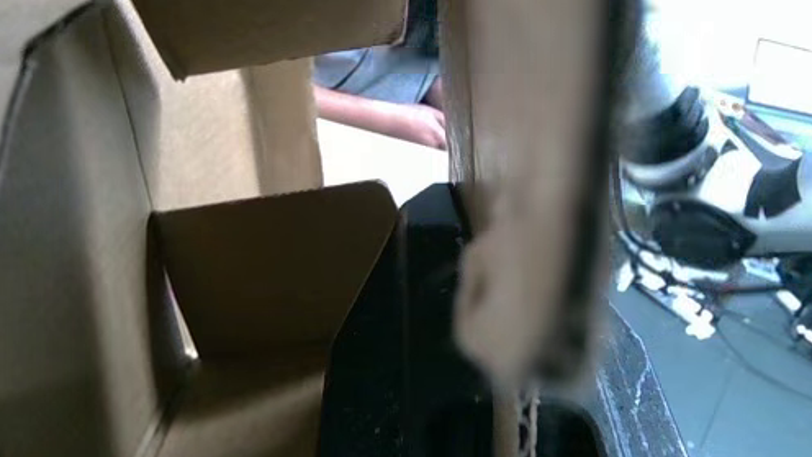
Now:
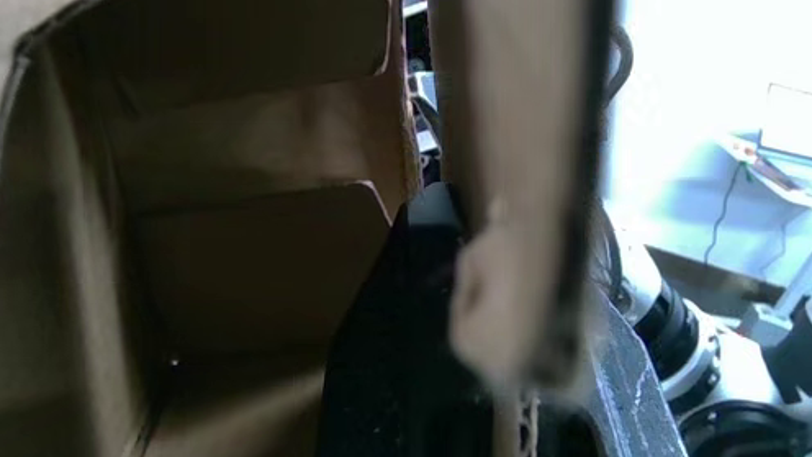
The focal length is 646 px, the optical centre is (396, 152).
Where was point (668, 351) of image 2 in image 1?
hidden
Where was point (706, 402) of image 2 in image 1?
hidden
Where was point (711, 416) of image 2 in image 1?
hidden
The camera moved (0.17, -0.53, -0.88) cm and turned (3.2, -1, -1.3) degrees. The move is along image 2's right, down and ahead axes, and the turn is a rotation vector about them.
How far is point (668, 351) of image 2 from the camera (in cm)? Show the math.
Match in image 1: hidden, so can't triangulate
Depth by eye ≈ 32.5 cm
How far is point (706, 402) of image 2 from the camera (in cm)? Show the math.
Match in image 1: hidden, so can't triangulate
Depth by eye ≈ 33.6 cm
